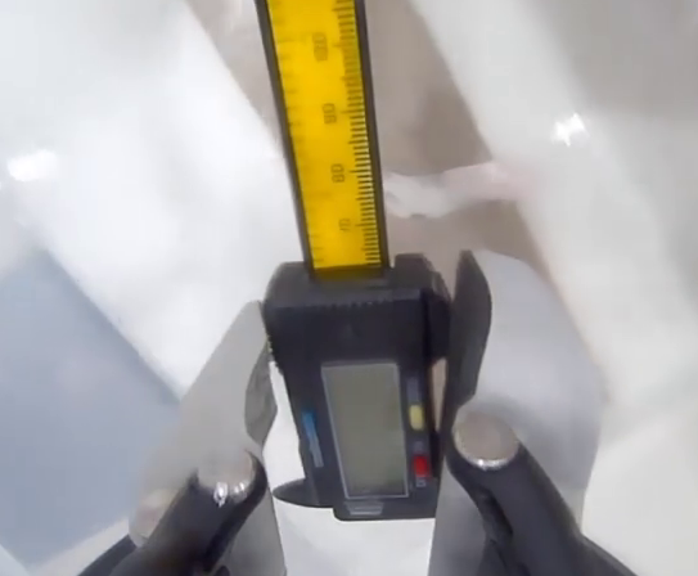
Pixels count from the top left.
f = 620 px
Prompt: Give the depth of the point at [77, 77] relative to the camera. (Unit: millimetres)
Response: 200

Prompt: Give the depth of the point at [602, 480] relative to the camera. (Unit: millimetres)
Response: 231

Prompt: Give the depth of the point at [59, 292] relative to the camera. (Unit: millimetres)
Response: 223

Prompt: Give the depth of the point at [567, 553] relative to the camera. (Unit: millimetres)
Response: 72

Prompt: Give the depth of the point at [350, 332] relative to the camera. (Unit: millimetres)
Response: 116

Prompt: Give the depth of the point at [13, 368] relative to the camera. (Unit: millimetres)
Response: 233

